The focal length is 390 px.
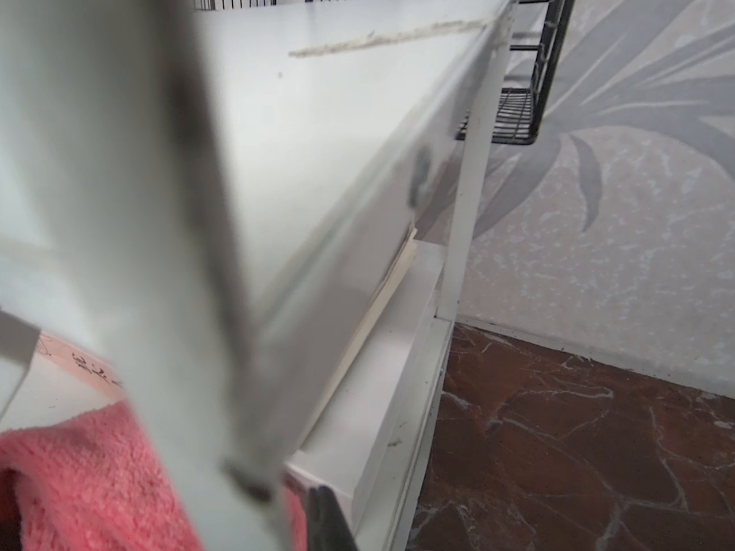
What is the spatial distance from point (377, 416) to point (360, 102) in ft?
0.438

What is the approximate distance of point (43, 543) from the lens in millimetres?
111

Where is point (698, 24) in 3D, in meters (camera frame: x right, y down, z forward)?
(0.247, -0.181, 0.358)

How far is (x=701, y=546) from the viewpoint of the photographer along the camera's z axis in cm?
36.3

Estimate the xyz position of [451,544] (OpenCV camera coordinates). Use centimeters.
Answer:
(6.3, 20.2, 33.6)

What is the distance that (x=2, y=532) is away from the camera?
0.110m

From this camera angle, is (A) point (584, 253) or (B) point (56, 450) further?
(A) point (584, 253)

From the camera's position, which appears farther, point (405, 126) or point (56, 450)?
point (56, 450)

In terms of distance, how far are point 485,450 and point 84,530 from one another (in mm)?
356

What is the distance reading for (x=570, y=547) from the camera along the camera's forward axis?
347 mm

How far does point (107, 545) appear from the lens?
0.381 ft

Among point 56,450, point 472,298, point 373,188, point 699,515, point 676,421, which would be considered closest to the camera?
point 373,188

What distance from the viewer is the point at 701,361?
50.4 centimetres

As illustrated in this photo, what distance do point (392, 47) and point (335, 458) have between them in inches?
5.51

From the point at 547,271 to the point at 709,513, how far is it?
0.231 meters

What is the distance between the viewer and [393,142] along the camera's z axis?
0.064 m

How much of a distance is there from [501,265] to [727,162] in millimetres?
199

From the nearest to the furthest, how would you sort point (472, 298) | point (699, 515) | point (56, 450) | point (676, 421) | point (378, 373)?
1. point (56, 450)
2. point (378, 373)
3. point (699, 515)
4. point (676, 421)
5. point (472, 298)

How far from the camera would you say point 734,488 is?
1.310 ft

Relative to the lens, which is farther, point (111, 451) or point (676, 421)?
point (676, 421)

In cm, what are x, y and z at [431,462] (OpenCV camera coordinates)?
(5.4, 16.2, 38.5)

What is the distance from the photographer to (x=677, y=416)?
0.447m

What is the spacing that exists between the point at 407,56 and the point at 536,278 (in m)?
0.451
